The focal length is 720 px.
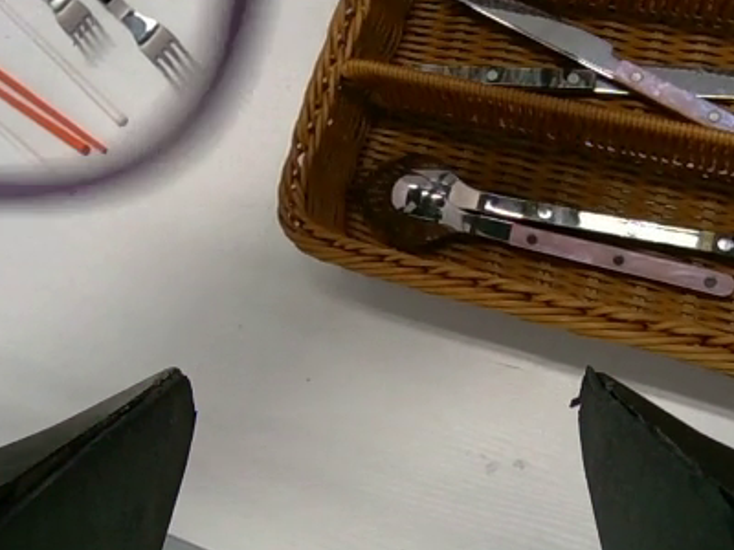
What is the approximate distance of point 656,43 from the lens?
0.392 meters

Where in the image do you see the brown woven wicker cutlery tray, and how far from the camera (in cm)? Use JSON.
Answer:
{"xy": [318, 176], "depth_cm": 40.3}

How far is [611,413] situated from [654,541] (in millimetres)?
28

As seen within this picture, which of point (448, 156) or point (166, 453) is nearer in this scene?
point (166, 453)

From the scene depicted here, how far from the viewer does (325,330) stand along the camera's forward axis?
0.434 m

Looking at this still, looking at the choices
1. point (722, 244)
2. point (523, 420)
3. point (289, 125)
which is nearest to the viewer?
point (722, 244)

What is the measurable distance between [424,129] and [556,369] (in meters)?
0.159

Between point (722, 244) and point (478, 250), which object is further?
point (478, 250)

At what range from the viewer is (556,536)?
0.364 m

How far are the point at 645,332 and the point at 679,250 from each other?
0.074m

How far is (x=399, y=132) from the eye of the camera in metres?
0.430

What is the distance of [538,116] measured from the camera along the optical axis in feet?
1.187

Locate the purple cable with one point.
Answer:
[103, 169]

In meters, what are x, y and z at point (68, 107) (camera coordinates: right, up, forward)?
(-0.217, 0.122, 0.543)

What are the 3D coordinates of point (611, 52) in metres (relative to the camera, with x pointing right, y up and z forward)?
(0.136, 0.123, 0.393)

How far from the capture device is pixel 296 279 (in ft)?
1.472

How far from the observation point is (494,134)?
1.343 ft

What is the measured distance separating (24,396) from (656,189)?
0.430 meters

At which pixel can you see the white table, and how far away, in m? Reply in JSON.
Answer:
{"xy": [433, 442], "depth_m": 0.397}

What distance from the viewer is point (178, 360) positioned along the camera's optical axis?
1.530 feet
